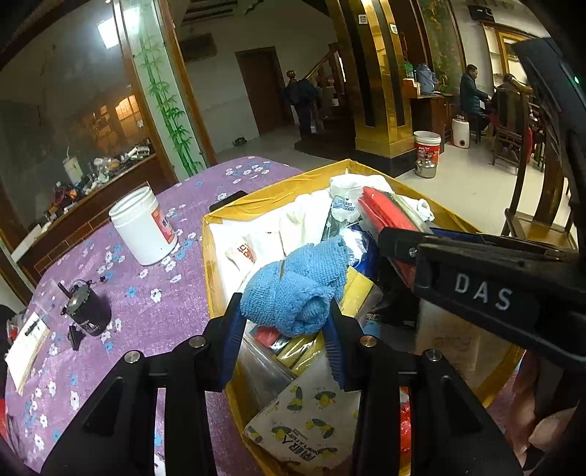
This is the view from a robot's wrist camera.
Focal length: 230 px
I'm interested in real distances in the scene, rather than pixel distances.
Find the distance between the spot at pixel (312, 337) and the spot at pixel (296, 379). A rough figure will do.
28 mm.

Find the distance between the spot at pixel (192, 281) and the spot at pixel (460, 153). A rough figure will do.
3217 mm.

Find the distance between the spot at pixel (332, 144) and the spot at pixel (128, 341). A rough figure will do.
2795 mm.

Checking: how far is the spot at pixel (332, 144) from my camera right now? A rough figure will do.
2544 mm.

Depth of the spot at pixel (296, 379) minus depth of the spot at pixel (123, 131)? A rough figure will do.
-800 mm.

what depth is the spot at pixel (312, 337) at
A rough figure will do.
120 mm.

